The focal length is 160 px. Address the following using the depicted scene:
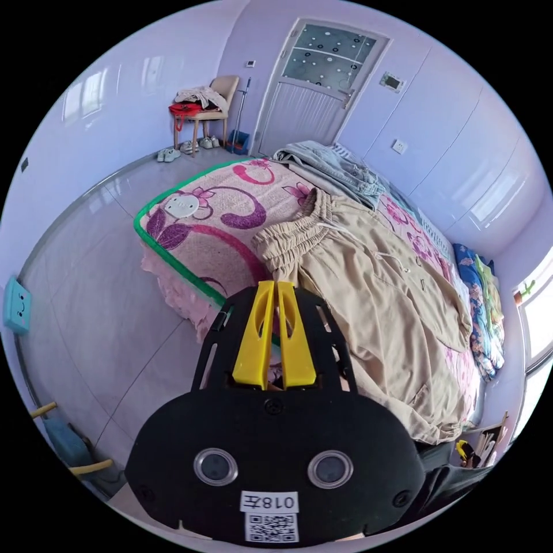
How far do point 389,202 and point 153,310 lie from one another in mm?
1679

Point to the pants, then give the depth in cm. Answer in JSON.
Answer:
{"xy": [369, 288], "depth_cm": 37.0}

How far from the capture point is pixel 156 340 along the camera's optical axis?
72.4cm

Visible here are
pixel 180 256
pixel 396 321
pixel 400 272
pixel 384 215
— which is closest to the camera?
pixel 180 256

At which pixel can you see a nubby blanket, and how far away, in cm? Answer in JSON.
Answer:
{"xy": [201, 224], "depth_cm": 30.5}

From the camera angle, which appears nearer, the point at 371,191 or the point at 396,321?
the point at 396,321

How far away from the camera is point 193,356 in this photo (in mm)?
757

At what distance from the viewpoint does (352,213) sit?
0.477m

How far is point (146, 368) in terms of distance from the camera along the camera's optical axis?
634 millimetres

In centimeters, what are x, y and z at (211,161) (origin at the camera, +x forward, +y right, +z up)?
(165.4, -87.0, 155.6)

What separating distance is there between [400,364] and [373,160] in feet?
6.410

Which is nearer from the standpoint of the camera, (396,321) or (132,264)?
(396,321)

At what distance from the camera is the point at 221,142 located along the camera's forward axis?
1827mm

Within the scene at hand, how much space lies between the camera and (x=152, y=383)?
0.610 metres

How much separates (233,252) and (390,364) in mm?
449

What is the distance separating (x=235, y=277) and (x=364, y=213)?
51.9 cm

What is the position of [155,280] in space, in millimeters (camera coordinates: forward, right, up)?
(858, -779, 5)

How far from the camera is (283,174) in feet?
1.677

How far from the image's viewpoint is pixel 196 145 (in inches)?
64.19
